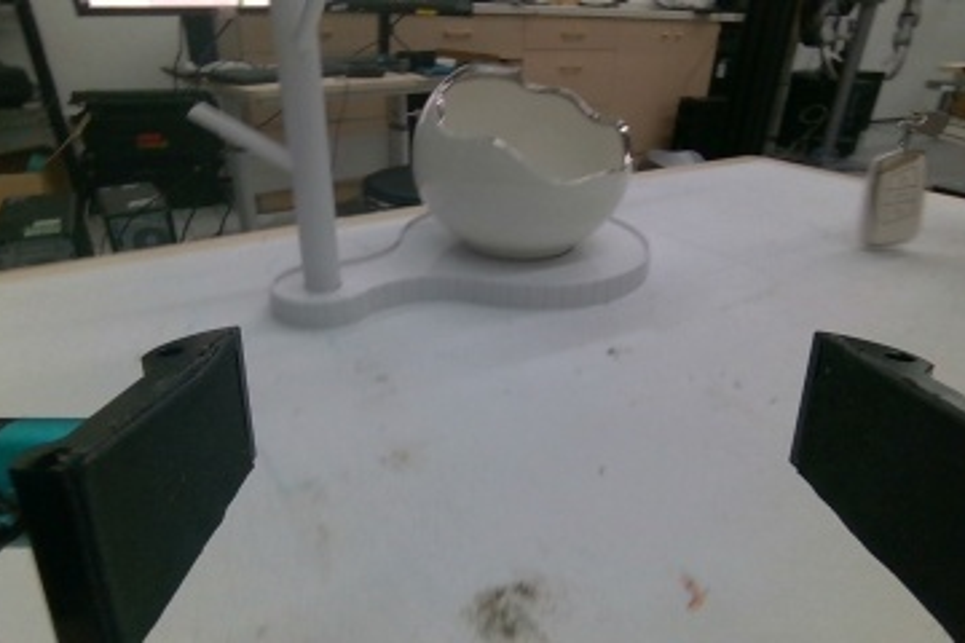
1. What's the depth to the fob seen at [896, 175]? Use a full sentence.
In this image, the depth of the fob seen at [896, 175] is roughly 42.0cm.
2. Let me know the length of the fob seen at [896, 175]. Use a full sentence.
The span of the fob seen at [896, 175] along its longest direction is 6.8cm.
